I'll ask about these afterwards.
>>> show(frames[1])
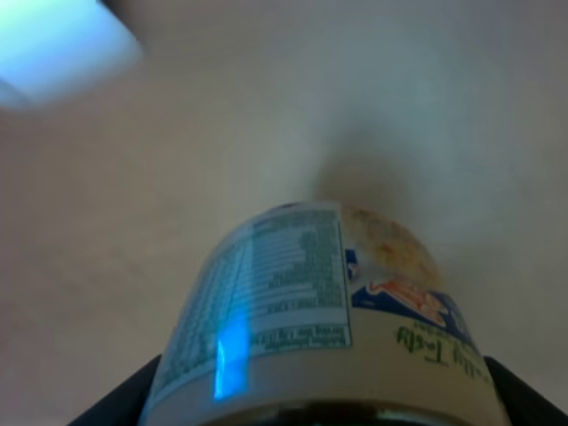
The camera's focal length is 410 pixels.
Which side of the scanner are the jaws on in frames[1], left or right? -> right
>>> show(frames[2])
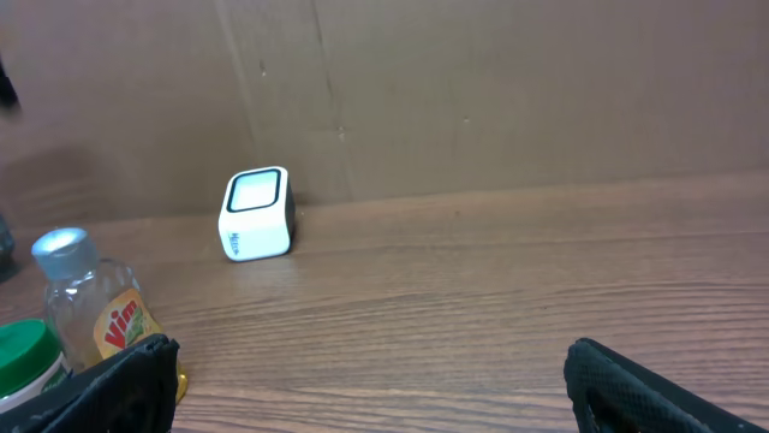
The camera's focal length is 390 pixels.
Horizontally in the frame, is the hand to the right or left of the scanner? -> right
